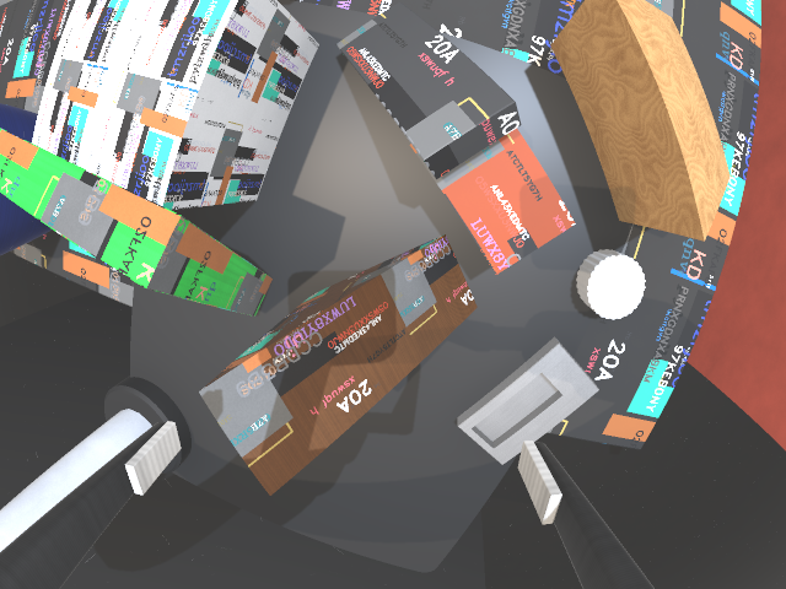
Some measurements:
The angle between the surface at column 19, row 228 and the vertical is 8 degrees.
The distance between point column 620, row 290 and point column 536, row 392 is 3.3in.
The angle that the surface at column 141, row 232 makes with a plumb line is 65 degrees.
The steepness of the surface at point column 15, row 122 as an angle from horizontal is 83 degrees.
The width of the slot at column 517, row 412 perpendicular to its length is 0.9in.
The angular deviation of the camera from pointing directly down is 17 degrees.
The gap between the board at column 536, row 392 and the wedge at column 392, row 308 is 1.9in.
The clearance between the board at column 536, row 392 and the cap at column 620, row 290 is 1.1in.
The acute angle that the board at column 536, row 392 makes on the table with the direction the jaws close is 48 degrees.
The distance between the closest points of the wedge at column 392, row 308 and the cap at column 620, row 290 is 2.4in.
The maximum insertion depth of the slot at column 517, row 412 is 0.3in.
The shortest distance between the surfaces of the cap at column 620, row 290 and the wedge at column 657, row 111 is 0.7in.
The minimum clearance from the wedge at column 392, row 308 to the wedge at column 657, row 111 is 4.0in.
